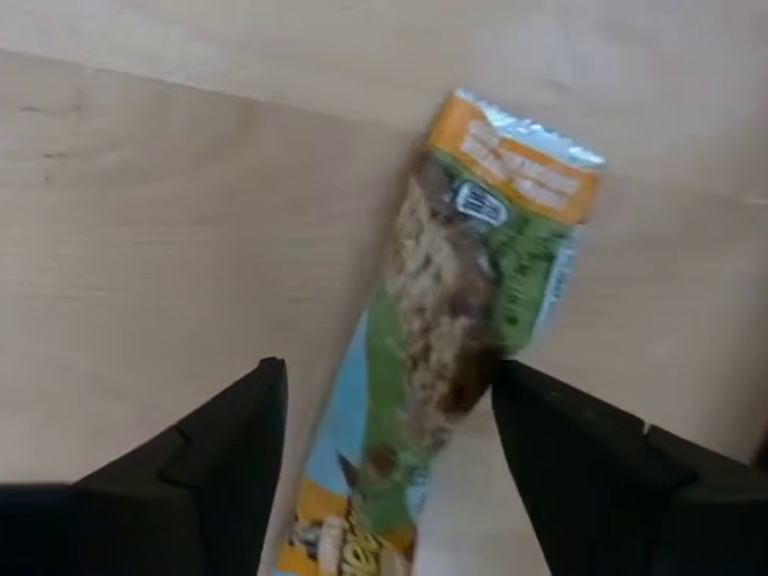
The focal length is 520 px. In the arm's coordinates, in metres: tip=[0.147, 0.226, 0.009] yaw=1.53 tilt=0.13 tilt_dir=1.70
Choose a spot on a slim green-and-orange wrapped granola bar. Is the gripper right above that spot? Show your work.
Slim green-and-orange wrapped granola bar: at (444, 346)
Where the gripper would land: (381, 355)
Error right in the picture ~ 0.013 m
Error up in the picture ~ 0.005 m
Picture right, in the arm's axes = (cos(yaw), sin(yaw)) = (cos(1.53), sin(1.53)) = (0.041, 0.999)
Picture up, in the arm's axes = (-sin(yaw), cos(yaw)) = (-0.999, 0.041)
Move = error right * picture right + error up * picture up = 0.013 * (0.041, 0.999) + 0.005 * (-0.999, 0.041) = (-0.004, 0.013) m
Target = tip + move = (0.147, 0.226) + (-0.004, 0.013) = (0.143, 0.239) m
Length of the move = sqrt((-0.004)**2 + 0.013**2) = 0.014 m
Lined up (within 0.02 m)? 0.014 < 0.02, so yes
